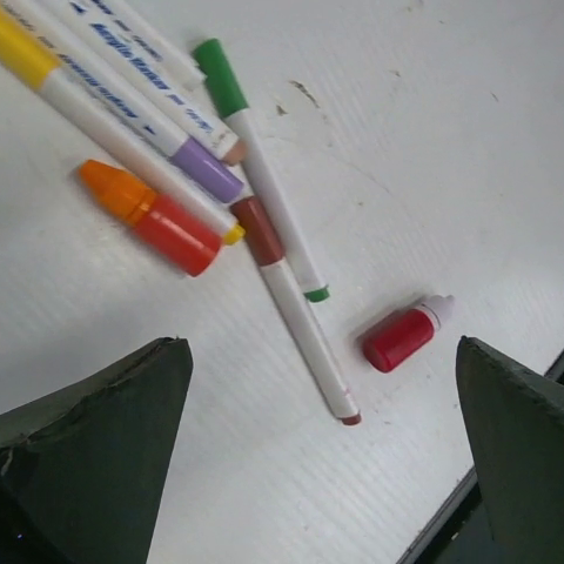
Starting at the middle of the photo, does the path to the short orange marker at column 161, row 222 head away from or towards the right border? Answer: away from
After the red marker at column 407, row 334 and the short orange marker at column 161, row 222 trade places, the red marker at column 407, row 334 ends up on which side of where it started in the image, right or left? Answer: left
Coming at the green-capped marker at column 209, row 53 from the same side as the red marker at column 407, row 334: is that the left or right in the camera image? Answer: right
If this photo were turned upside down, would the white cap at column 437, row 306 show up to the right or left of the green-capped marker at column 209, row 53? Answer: left
